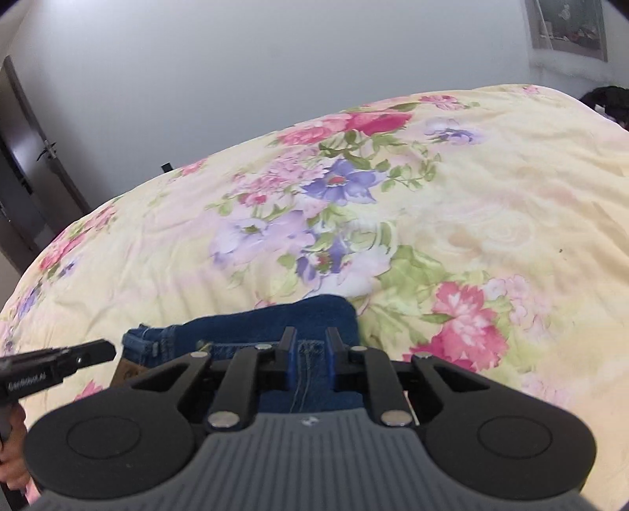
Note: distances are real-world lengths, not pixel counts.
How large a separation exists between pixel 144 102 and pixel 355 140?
1715 millimetres

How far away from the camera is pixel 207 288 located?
1.032 ft

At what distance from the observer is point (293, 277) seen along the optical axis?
0.28 m

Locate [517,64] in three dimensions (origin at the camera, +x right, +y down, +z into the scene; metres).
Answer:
(1.190, -1.161, 1.089)

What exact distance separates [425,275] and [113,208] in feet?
2.66

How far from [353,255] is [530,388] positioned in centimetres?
19.6

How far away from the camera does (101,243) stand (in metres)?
0.53

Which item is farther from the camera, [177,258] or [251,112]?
[251,112]

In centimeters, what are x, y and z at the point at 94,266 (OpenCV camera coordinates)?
(-43.1, 0.6, 46.2)

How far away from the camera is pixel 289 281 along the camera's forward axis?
11.07 inches

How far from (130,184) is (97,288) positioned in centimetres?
188.4

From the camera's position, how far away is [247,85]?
137.5 cm

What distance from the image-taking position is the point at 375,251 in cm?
27.1

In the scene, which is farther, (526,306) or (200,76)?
(200,76)

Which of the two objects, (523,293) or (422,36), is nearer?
(523,293)

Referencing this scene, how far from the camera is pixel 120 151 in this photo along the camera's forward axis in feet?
5.44

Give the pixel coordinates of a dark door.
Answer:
(24, 189)

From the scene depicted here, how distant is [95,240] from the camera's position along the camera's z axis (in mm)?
557
